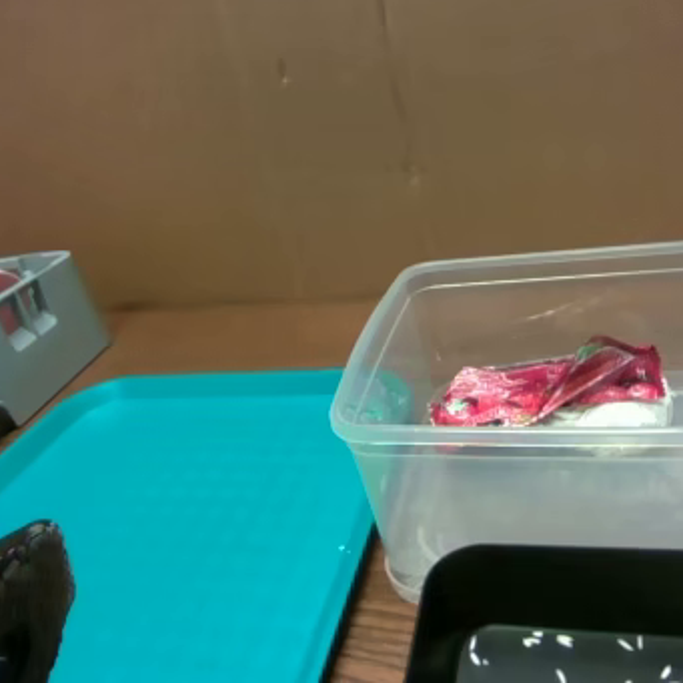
- how far in front of the tool tip is the teal tray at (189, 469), along the approach
Answer in inches. Number only.
= 11.5
- Operator check: the teal tray left or right of TCP?
= left
